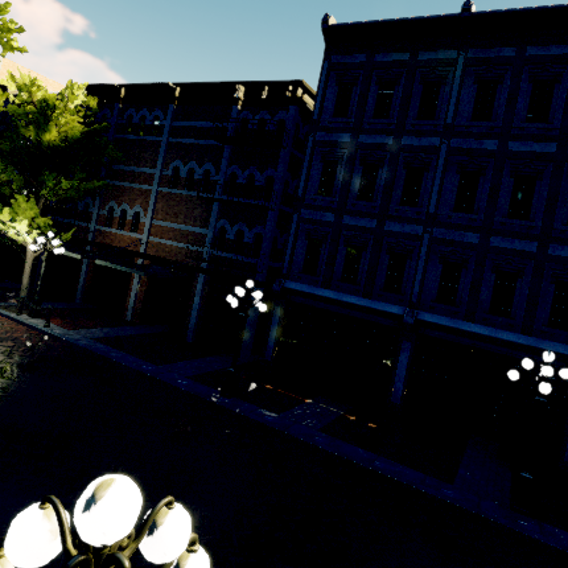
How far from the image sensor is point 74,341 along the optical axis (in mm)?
16366

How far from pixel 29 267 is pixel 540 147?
20.7 metres

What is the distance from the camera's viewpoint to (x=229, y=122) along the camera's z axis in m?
17.4

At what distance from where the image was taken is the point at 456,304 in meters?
13.2

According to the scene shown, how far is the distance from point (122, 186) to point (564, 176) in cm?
1993

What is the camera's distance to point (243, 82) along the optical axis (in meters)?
18.3

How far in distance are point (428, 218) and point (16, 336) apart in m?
15.3

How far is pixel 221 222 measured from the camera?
752 inches

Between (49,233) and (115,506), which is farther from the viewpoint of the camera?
(49,233)

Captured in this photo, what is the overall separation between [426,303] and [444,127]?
5842 mm

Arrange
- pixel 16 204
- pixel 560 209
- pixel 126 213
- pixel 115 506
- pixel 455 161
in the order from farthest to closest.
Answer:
pixel 126 213 > pixel 16 204 > pixel 455 161 > pixel 560 209 > pixel 115 506

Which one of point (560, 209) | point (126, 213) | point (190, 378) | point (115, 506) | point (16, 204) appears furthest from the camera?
point (126, 213)

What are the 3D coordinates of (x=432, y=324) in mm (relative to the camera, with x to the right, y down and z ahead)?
(4743, 1231, 13300)

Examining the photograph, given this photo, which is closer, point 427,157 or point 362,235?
point 427,157

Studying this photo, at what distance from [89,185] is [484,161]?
655 inches

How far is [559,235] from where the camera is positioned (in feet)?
39.0

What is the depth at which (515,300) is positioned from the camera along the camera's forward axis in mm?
12411

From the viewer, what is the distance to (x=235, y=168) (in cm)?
1883

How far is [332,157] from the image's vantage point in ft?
50.9

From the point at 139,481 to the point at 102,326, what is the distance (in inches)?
475

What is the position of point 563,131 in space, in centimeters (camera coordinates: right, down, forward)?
(823, -451, 1169)

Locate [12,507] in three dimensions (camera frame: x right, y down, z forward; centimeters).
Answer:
(-435, 357, 738)

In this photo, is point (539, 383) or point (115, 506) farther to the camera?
point (539, 383)
